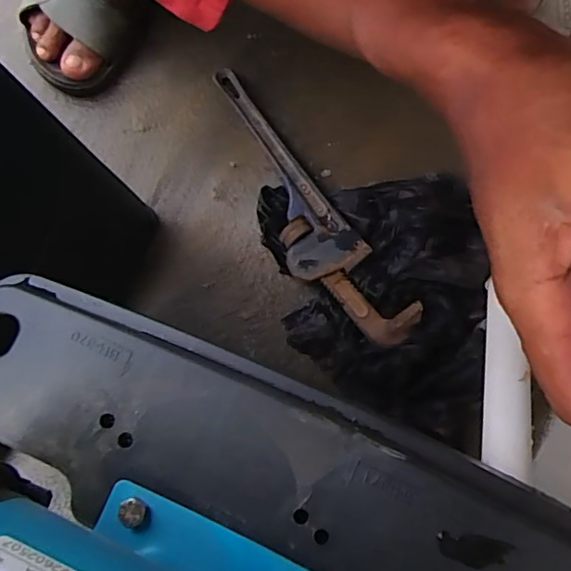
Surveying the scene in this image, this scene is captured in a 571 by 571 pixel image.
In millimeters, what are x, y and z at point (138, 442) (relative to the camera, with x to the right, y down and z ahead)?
(-57, 61, 211)

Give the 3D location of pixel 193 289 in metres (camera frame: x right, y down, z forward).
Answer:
(-0.077, 0.003, 0.453)

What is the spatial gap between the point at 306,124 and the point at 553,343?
0.359 meters

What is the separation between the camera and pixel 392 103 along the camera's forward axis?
1.636 feet

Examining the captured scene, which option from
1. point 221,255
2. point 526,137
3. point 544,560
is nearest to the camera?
point 526,137

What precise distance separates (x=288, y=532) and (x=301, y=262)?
25.4 cm

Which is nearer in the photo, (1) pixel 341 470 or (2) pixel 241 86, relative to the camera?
(1) pixel 341 470

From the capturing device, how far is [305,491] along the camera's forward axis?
0.205 metres

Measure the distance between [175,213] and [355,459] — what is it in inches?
12.45

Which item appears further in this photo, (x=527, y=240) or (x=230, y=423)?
(x=230, y=423)

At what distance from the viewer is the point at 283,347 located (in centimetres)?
44.5

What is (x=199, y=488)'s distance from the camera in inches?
8.24

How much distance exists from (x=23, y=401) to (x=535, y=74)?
0.705ft

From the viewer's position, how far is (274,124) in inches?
18.59

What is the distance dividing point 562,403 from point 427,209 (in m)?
0.280

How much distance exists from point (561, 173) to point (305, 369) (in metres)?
0.322

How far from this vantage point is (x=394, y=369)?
1.322 feet

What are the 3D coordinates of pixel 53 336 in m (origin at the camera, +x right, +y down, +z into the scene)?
(-0.094, 0.021, 0.219)

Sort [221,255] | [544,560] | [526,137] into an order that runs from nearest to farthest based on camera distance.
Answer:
[526,137] → [544,560] → [221,255]

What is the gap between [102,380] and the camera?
0.708 feet

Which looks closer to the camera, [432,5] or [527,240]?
[527,240]

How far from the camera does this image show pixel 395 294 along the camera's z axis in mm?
426

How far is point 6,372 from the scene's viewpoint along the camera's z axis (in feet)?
0.718
